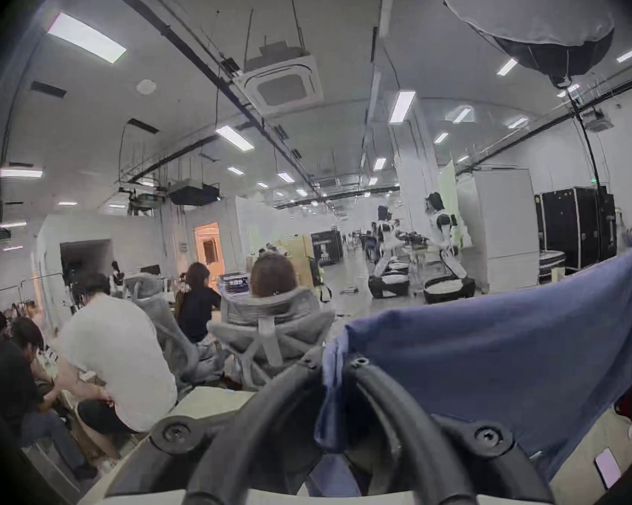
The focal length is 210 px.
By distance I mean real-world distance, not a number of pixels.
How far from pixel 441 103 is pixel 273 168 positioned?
6015 millimetres

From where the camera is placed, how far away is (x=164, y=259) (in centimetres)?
621.2

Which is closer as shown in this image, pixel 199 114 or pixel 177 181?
pixel 199 114

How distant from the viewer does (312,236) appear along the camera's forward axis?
767.0 centimetres

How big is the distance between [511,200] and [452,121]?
4.755 meters

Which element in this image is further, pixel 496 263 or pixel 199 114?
pixel 199 114

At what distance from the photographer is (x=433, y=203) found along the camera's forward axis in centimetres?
250.3

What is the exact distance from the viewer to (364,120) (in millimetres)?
5690

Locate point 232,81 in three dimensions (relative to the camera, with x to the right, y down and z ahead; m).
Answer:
(-1.187, -2.335, 2.187)

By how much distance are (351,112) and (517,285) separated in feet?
19.378

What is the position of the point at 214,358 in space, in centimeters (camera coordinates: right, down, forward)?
(-75.5, 76.1, 133.2)

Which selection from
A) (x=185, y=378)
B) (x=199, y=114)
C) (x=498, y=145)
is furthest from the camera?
(x=498, y=145)

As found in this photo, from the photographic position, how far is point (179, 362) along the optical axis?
44.27 inches

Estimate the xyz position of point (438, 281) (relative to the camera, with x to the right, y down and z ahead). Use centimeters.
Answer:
(168.6, 39.0, 261.8)

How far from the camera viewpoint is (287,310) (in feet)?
2.476

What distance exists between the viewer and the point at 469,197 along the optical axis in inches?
101.42

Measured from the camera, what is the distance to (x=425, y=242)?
2399mm

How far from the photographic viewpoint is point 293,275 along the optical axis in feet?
2.789

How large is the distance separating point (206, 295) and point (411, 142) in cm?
593.7

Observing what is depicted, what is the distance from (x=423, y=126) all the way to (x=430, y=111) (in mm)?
944

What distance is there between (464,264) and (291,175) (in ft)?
20.163

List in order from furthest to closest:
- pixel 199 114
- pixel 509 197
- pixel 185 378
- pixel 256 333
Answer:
pixel 199 114 > pixel 509 197 > pixel 185 378 > pixel 256 333
